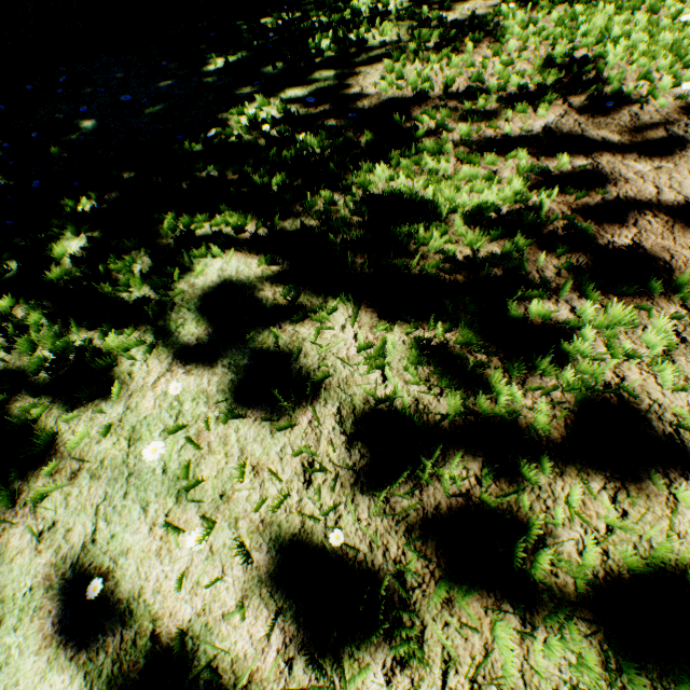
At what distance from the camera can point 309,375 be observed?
1659 millimetres

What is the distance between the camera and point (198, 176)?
8.95ft

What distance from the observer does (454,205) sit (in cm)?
213

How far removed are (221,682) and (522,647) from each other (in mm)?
994

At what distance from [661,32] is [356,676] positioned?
16.1ft

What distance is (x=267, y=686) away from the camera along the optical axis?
1127 millimetres

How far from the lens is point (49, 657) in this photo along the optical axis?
1212 millimetres

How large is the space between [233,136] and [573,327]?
3.00m

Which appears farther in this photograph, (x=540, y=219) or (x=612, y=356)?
(x=540, y=219)

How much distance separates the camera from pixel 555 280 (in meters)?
1.85

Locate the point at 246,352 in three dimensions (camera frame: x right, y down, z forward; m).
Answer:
(-0.50, 0.04, 1.76)

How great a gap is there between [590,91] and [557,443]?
2.99m

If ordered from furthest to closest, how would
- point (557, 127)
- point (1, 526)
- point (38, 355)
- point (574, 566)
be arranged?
point (557, 127), point (38, 355), point (1, 526), point (574, 566)

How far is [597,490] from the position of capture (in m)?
1.32

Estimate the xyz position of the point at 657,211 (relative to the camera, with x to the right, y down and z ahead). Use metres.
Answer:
(1.86, -0.79, 2.06)

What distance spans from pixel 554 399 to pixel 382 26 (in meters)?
4.45

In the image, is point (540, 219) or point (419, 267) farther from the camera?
point (540, 219)

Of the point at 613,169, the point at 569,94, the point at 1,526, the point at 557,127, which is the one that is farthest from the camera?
the point at 569,94

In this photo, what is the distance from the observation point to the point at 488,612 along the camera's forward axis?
117 centimetres

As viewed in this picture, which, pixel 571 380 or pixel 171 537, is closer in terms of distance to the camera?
pixel 171 537

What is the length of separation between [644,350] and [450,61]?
3134 mm

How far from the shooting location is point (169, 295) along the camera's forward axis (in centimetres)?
202

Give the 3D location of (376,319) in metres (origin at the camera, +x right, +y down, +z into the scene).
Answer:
(0.17, -0.13, 1.80)
